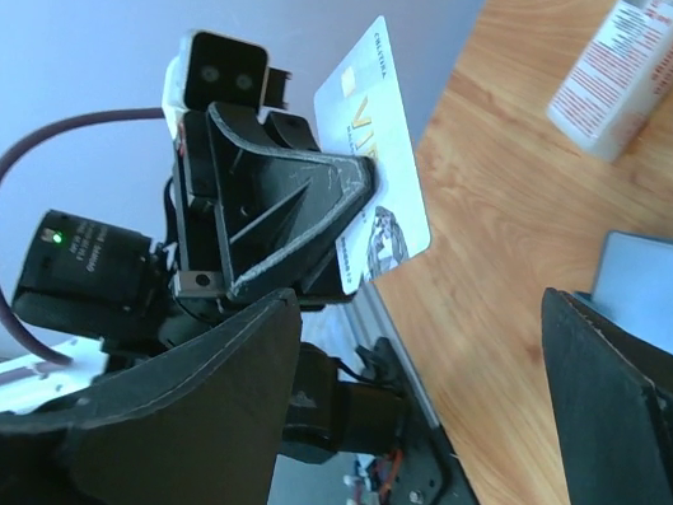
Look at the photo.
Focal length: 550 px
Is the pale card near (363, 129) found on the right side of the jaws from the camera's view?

No.

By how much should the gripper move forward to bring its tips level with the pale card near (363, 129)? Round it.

Roughly 7 centimeters.

